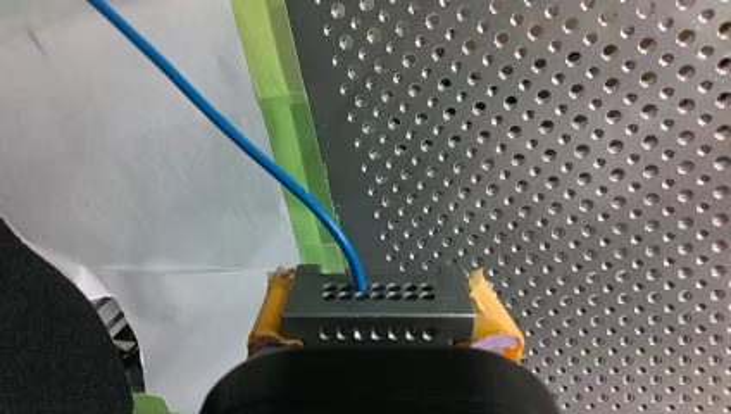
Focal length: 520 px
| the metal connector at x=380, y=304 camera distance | 10.9cm |
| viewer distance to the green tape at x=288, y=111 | 38.9cm |
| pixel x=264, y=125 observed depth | 40.3cm |
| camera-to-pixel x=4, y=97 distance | 47.0cm |
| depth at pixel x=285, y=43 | 36.4cm |
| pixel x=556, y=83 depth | 32.9cm |
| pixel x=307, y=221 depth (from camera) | 43.3cm |
